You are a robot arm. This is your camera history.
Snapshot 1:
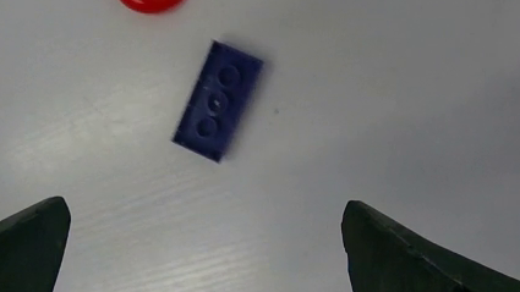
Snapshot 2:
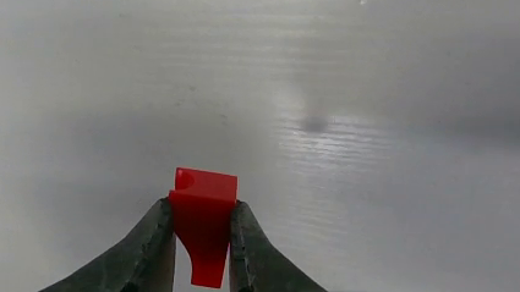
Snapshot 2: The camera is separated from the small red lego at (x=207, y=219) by 5.7in.
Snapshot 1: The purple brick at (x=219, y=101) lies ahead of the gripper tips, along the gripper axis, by 4.8in.
